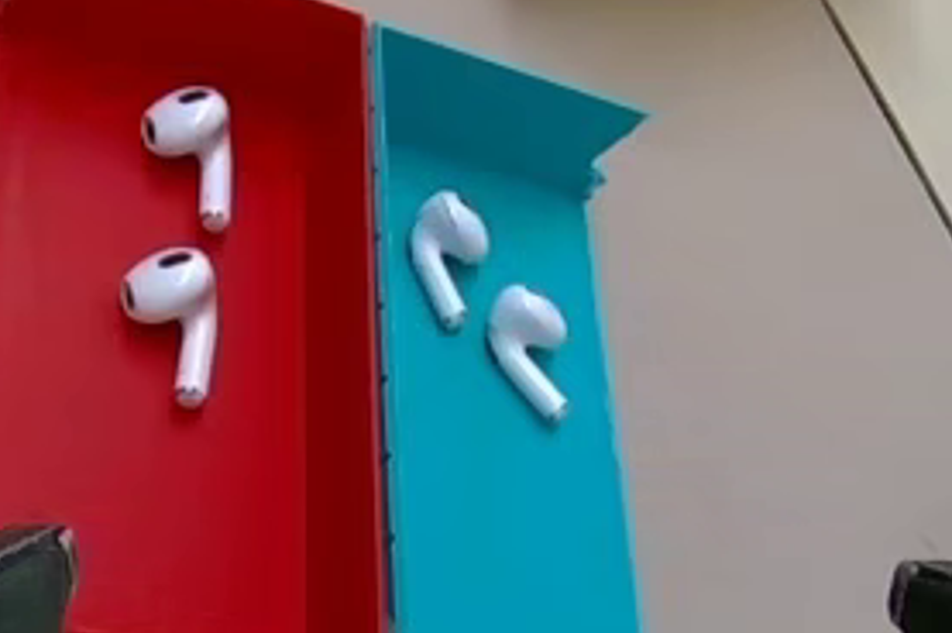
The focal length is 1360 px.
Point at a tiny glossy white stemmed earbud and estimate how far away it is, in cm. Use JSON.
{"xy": [527, 321], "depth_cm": 30.0}
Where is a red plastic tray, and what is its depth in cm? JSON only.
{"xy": [228, 528], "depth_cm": 25.4}
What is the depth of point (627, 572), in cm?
29.2
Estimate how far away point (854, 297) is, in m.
0.370
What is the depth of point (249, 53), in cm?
29.1
